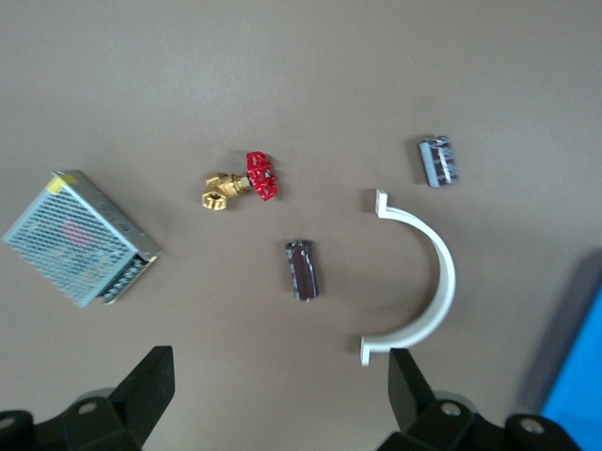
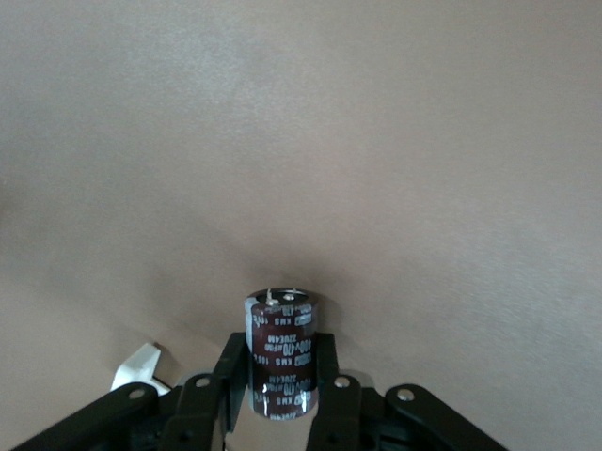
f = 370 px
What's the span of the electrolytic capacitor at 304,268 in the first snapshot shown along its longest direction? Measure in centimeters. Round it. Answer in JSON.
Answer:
{"answer_cm": 7}
